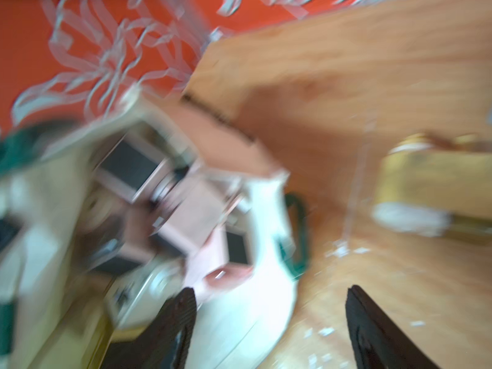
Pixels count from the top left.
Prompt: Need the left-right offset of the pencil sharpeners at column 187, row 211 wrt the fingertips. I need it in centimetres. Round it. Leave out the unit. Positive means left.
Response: +10

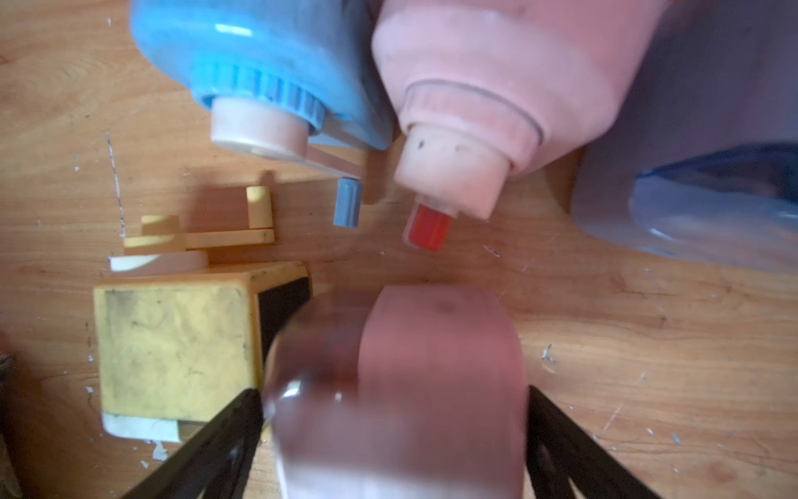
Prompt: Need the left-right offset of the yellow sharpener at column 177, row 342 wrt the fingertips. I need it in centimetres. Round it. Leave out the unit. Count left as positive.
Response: +8

